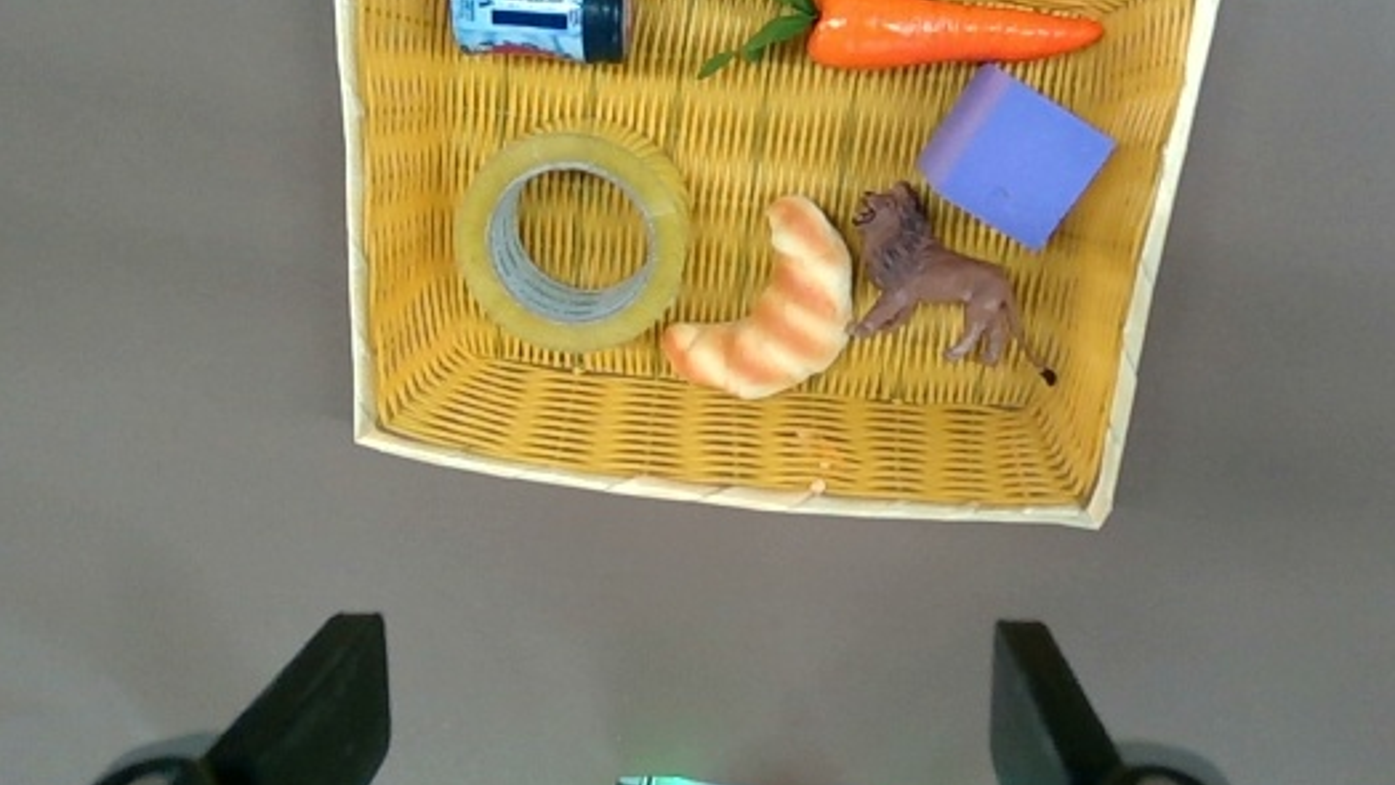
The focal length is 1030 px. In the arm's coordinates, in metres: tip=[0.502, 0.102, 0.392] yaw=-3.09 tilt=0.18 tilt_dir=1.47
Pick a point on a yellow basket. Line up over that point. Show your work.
Yellow basket: at (901, 432)
Going straight down, the gripper lands at: (759, 170)
Offset right in the picture ≈ 0.075 m
Offset up in the picture ≈ -0.140 m
Picture right, in the arm's axes = (cos(yaw), sin(yaw)) = (cos(-3.09), sin(-3.09)) = (-0.999, -0.052)
Picture up, in the arm's axes = (-sin(yaw), cos(yaw)) = (0.052, -0.999)
Move = offset right * picture right + offset up * picture up = 0.075 * (-0.999, -0.052) + (-0.140) * (0.052, -0.999) = (-0.082, 0.136) m
Goal = tip + move = (0.502, 0.102) + (-0.082, 0.136) = (0.420, 0.238) m
Distance to move = sqrt((-0.082)^2 + 0.136^2) = 0.159 m
Lined up before the move (within 0.02 m)? 0.159 >= 0.02, so no
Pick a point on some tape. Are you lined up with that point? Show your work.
Tape: at (539, 307)
Going straight down, the gripper lands at: (759, 170)
Offset right in the picture ≈ -0.111 m
Offset up in the picture ≈ -0.062 m
Picture right, in the arm's axes = (cos(yaw), sin(yaw)) = (cos(-3.09), sin(-3.09)) = (-0.999, -0.052)
Picture up, in the arm's axes = (-sin(yaw), cos(yaw)) = (0.052, -0.999)
Move = offset right * picture right + offset up * picture up = -0.111 * (-0.999, -0.052) + (-0.062) * (0.052, -0.999) = (0.108, 0.068) m
Goal = tip + move = (0.502, 0.102) + (0.108, 0.068) = (0.610, 0.170) m
Distance to move = sqrt(0.108^2 + 0.068^2) = 0.128 m
Lined up (within 0.02 m)? 0.128 >= 0.02, so no
